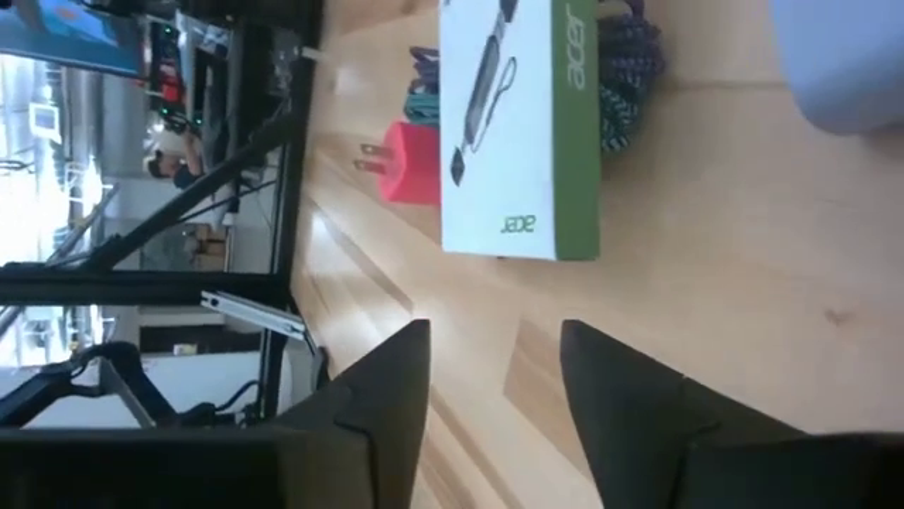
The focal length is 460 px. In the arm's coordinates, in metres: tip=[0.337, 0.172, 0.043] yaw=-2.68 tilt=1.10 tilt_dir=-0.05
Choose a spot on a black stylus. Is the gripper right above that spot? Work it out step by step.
Black stylus: pixel (516, 127)
Where the gripper would land: (655, 328)
Offset right in the picture ≈ -0.015 m
Offset up in the picture ≈ 0.060 m
Picture right, in the arm's axes = (cos(yaw), sin(yaw)) = (cos(-2.68), sin(-2.68)) = (-0.895, -0.445)
Picture up, in the arm's axes = (-sin(yaw), cos(yaw)) = (0.445, -0.895)
Move = offset right × picture right + offset up × picture up = -0.015 × (-0.895, -0.445) + 0.060 × (0.445, -0.895) = (0.040, -0.047) m
Target = tip + move = (0.337, 0.172) + (0.040, -0.047) = (0.377, 0.125) m
Distance to move = √(0.040² + (-0.047)²) = 0.062 m
Lined up (within 0.02 m)? 0.062 ≥ 0.02, so no
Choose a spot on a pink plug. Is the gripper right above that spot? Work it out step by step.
Pink plug: pixel (403, 161)
Where the gripper would land: (655, 328)
Offset right in the picture ≈ -0.104 m
Offset up in the picture ≈ 0.073 m
Picture right, in the arm's axes = (cos(yaw), sin(yaw)) = (cos(-2.68), sin(-2.68)) = (-0.895, -0.445)
Picture up, in the arm's axes = (-sin(yaw), cos(yaw)) = (0.445, -0.895)
Move = offset right × picture right + offset up × picture up = -0.104 × (-0.895, -0.445) + 0.073 × (0.445, -0.895) = (0.126, -0.019) m
Target = tip + move = (0.337, 0.172) + (0.126, -0.019) = (0.463, 0.153) m
Distance to move = √(0.126² + (-0.019)²) = 0.127 m
Lined up (within 0.02 m)? 0.127 ≥ 0.02, so no
